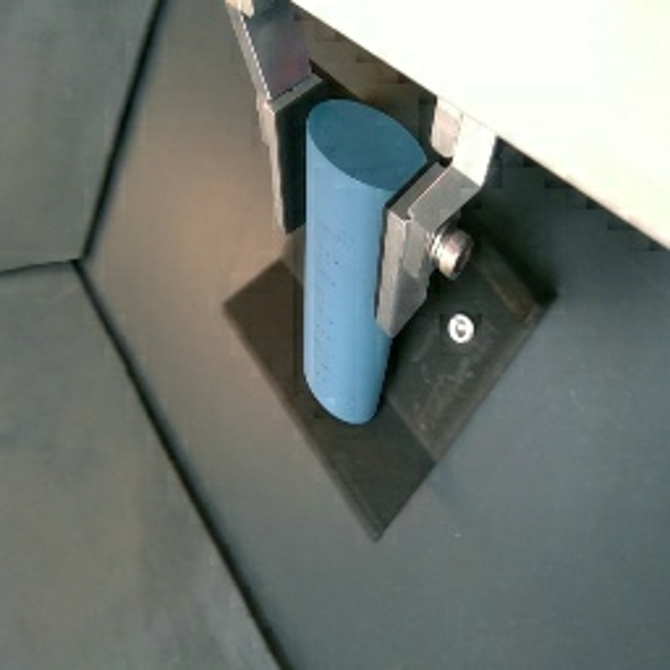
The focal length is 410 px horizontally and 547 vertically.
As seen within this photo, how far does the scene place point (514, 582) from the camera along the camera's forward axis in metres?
0.184

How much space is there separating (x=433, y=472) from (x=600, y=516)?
70 mm

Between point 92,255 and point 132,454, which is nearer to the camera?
point 132,454

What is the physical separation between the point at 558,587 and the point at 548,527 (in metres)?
0.020

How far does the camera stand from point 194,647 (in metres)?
0.255

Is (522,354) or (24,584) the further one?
(24,584)

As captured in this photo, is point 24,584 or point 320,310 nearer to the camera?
point 320,310

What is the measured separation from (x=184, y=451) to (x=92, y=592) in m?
0.087

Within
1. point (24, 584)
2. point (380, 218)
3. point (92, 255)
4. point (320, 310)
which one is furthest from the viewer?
point (92, 255)

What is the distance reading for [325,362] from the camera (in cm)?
16.8

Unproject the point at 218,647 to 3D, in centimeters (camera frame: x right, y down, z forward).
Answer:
(-6.9, 14.8, 25.5)

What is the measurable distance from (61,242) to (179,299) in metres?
0.137

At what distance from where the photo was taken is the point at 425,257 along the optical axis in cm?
10.9

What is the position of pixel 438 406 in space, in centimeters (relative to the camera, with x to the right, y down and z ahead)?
(5.2, 2.5, 19.1)

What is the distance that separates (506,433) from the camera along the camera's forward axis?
0.182 m

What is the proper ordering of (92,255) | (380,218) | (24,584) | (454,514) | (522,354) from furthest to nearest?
(92,255), (24,584), (454,514), (522,354), (380,218)

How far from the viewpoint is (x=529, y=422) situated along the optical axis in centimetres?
17.7

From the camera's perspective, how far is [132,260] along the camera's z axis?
0.321 meters

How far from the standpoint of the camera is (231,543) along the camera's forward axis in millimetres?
282

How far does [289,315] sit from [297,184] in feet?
0.250

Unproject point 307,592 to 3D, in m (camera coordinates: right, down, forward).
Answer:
(-0.012, 0.119, 0.249)

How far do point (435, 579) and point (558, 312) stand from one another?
0.114m

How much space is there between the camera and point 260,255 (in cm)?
25.1
